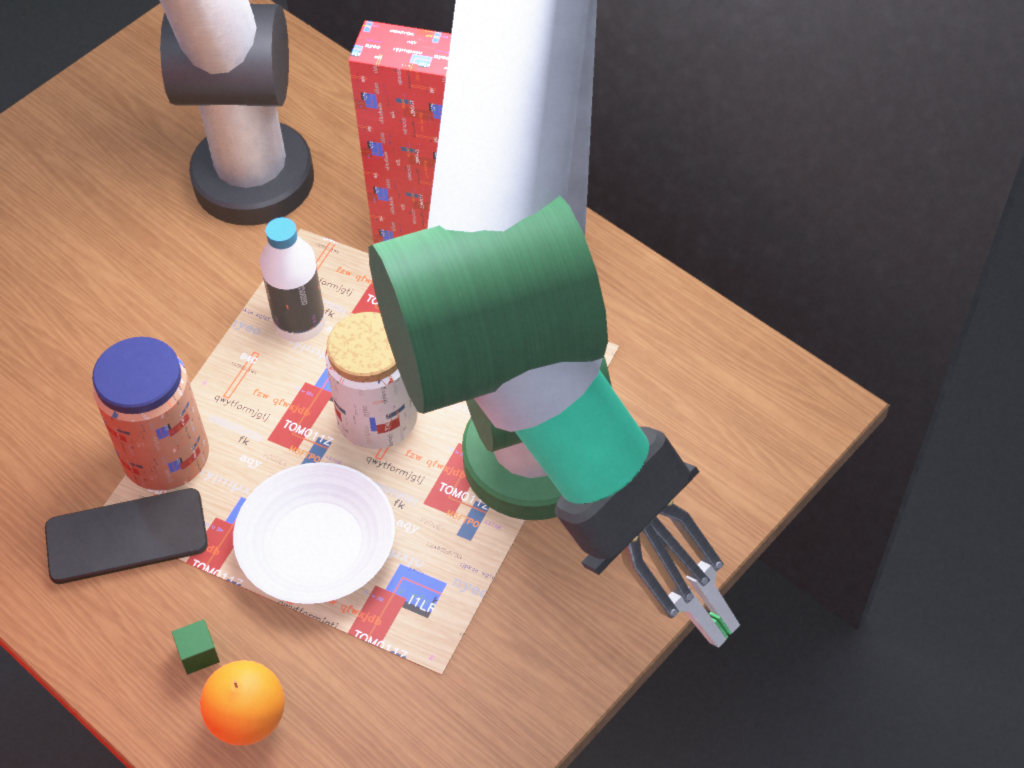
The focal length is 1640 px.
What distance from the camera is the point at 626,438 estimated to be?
1030mm

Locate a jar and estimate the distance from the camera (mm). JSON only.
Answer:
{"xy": [150, 413], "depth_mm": 1514}

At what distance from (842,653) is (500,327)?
1.428 meters

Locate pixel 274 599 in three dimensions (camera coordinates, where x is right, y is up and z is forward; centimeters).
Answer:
(-22.5, -20.4, 155.1)

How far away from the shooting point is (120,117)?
6.289 feet

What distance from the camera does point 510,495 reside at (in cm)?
157.1

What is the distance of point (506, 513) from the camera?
1.590 metres

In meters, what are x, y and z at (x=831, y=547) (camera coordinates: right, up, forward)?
(0.422, -0.216, 2.161)

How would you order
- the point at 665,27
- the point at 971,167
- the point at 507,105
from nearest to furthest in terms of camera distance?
the point at 507,105 < the point at 971,167 < the point at 665,27

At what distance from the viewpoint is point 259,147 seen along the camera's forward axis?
1762 millimetres

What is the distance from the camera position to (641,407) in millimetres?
1671

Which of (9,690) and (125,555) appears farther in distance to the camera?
(9,690)

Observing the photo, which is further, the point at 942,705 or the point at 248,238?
the point at 942,705

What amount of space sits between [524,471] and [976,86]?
545mm

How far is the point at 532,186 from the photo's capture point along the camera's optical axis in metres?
0.971

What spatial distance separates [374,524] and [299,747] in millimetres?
229

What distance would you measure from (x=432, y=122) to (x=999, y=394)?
4.047 feet

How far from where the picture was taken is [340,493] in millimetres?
1605
